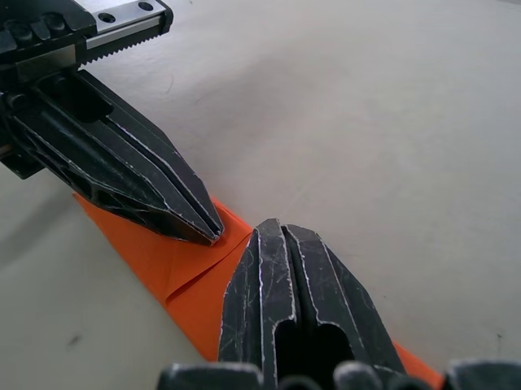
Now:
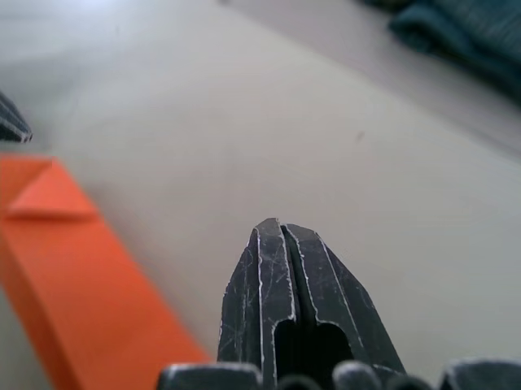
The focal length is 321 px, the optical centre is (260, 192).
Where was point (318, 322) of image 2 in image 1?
on the gripper
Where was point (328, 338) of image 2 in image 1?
on the gripper
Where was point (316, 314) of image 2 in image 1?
on the gripper
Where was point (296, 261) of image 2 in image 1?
on the gripper
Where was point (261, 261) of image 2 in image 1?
on the gripper
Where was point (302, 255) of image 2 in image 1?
on the gripper
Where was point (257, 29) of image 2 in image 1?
out of view
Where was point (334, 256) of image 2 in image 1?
on the gripper
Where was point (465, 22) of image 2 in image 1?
out of view
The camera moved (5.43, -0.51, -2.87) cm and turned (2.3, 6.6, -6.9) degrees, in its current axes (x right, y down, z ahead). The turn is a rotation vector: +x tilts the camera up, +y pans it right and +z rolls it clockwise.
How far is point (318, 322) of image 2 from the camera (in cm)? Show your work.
Same point in image 1: it moves with the camera, so can't triangulate
Depth ≈ 5.9 cm
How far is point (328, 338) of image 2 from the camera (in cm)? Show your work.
Same point in image 1: it moves with the camera, so can't triangulate
Depth ≈ 5.9 cm
